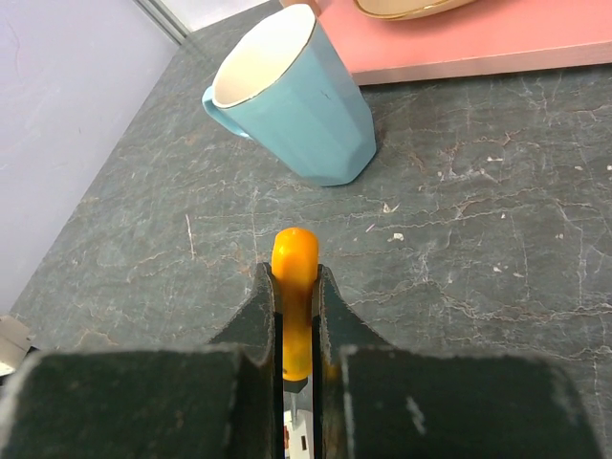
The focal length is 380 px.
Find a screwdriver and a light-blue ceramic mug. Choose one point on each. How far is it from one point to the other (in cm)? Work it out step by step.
Screwdriver: at (296, 244), depth ~ 11.9 cm
Light-blue ceramic mug: at (283, 91), depth ~ 20.9 cm
Gap across the image ~ 8.3 cm
Depth gap = 20.9 - 11.9 = 9.0 cm
Distance = sqrt(gap across the image**2 + depth gap**2) = sqrt(8.3**2 + 9.0**2) = 12.2 cm
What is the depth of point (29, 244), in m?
0.65
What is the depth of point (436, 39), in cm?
27.0
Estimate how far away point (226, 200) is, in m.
0.38
